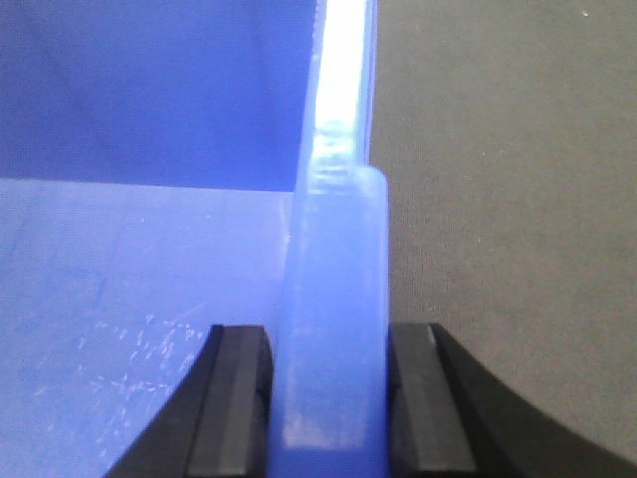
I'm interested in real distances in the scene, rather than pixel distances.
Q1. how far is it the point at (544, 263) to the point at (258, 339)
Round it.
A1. 43 cm

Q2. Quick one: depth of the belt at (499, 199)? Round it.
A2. 52 cm

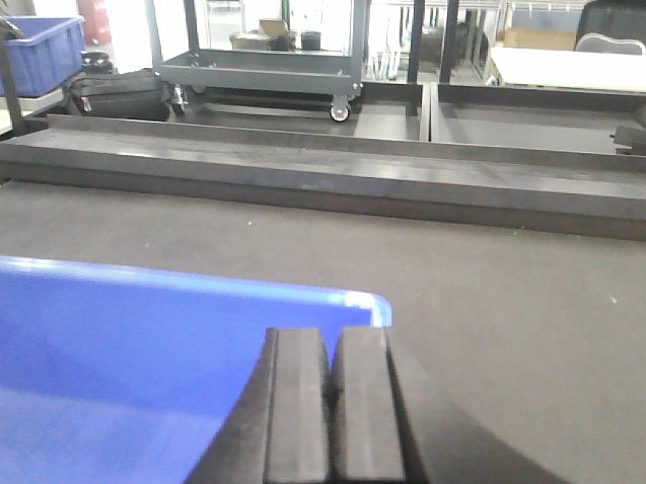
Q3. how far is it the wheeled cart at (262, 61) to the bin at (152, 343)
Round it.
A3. 157 cm

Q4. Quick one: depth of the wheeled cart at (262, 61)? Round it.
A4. 186 cm

